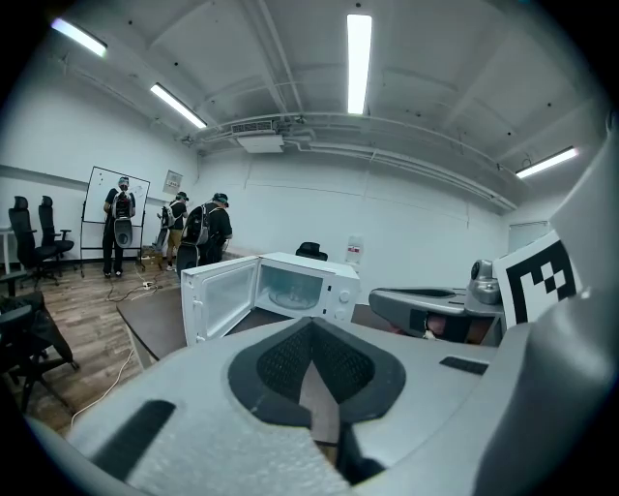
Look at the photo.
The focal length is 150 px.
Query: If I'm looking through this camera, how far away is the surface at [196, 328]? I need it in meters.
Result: 0.28
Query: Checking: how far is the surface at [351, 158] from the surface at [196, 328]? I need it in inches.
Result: 134
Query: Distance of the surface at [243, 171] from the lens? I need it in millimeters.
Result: 3162
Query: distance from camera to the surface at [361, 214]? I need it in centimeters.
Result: 269
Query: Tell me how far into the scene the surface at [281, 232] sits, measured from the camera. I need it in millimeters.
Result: 2956
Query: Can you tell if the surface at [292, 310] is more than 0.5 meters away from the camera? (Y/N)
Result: Y
